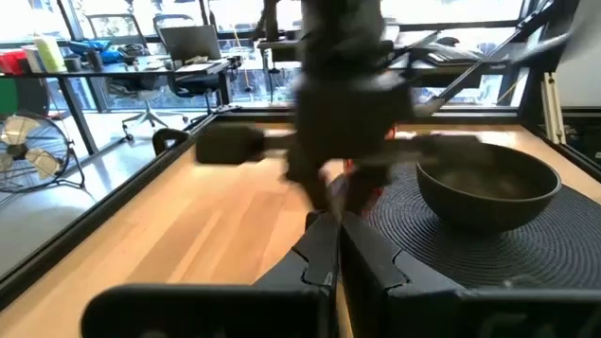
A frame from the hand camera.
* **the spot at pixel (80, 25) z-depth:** 3.013 meters
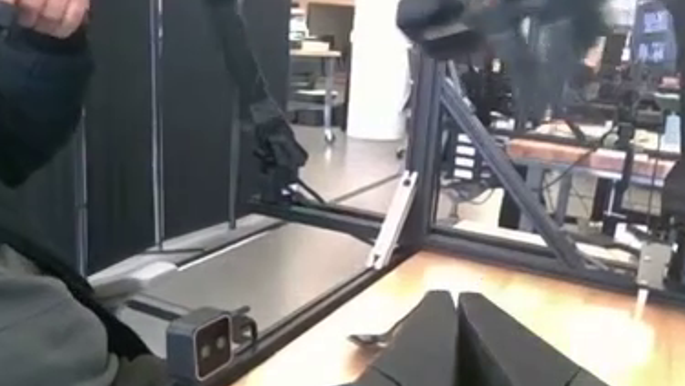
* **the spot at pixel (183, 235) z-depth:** 2.694 meters
